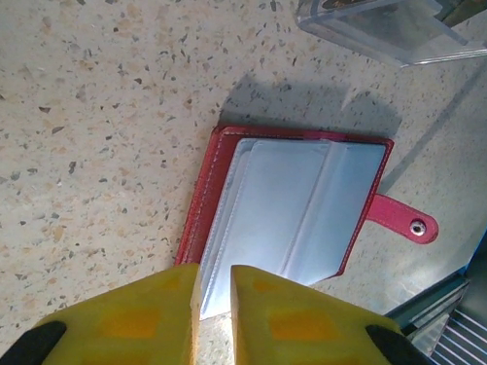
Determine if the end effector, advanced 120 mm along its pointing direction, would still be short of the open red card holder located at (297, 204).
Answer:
no
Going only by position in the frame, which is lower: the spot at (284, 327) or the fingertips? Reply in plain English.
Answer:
In the frame, the spot at (284, 327) appears lower than the fingertips.
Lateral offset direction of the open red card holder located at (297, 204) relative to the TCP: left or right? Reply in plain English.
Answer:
Right, that's it.
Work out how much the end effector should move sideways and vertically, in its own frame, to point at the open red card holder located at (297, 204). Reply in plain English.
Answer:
Go 43 mm to the right and 44 mm down.
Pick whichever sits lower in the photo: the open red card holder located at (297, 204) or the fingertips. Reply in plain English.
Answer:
The fingertips are lower in the photo.
